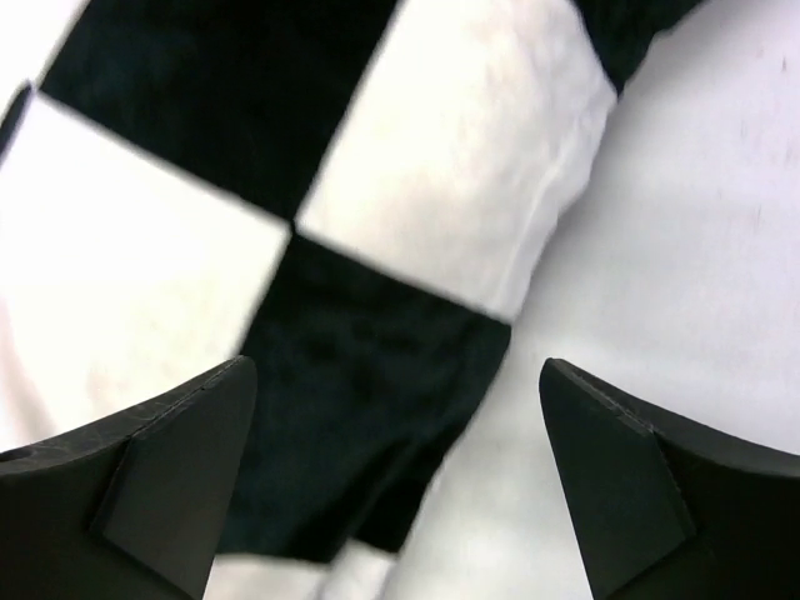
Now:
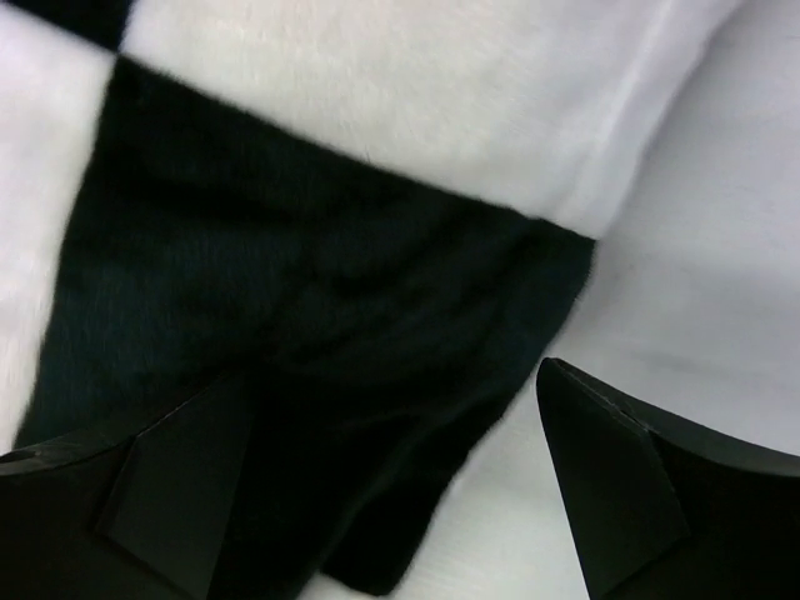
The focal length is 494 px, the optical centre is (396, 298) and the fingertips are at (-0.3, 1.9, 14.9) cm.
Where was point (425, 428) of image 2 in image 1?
[417, 447]
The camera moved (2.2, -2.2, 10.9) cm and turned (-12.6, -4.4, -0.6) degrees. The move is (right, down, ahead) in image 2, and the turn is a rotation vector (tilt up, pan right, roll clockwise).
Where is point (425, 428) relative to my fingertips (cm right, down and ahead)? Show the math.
Match in image 1: (417, 447)
Lens distortion: small
Corrected for the turn = (417, 447) rotated by (12.6, 4.4, 0.6) degrees = (453, 335)
Disparity in y = 335 − 428 = -93 px
Pixels from centre = 335 − 298 = 37 px
Depth = (focal length × move down − pixels from centre × move ahead) / disparity = (494 × (-2.2) − 37 × 10.9) / (-93) = (-1086.8 − 403.3) / (-93) = -1490.1 / (-93) = 16.0 cm
Right of the camera = (x − centre x) × depth / focal length = (425 − 396) × 16.0 / 494 = 0.9 cm
Down from the camera = (y − centre y) × depth / focal length = (428 − 298) × 16.0 / 494 = 4.2 cm
Offset = (right, down, depth) − fingertips = (0.9, 4.2, 16.0) − (-0.3, 1.9, 14.9) = (1.2, 2.3, 1.1) cm
Between the fingers? no
